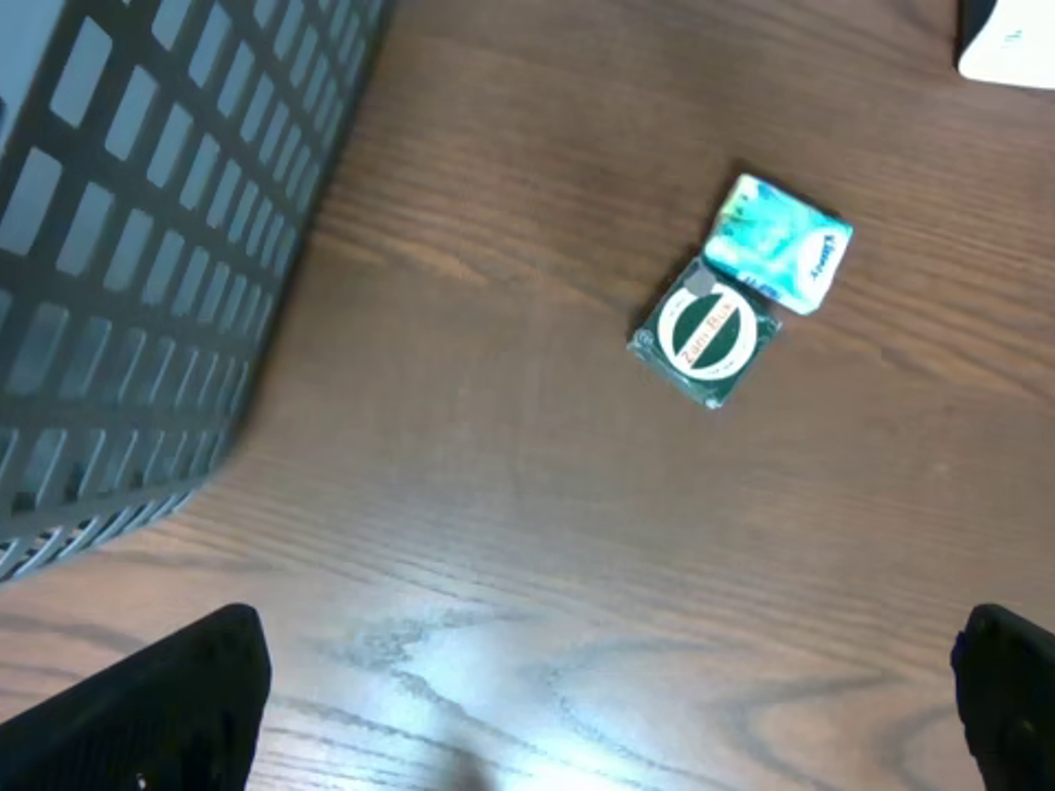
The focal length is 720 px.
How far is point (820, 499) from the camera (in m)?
0.425
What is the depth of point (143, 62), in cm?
19.4
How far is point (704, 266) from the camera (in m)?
0.404
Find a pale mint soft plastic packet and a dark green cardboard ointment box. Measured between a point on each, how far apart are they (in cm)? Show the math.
Pale mint soft plastic packet: at (779, 242), depth ≈ 40.1 cm
Dark green cardboard ointment box: at (711, 328), depth ≈ 40.0 cm
Offset in the image plane ≈ 6.2 cm
Depth offset = 40.1 - 40.0 = 0.1 cm
Distance = √(offset in the image plane² + depth offset²) = √(6.2² + 0.1²) = 6.2 cm
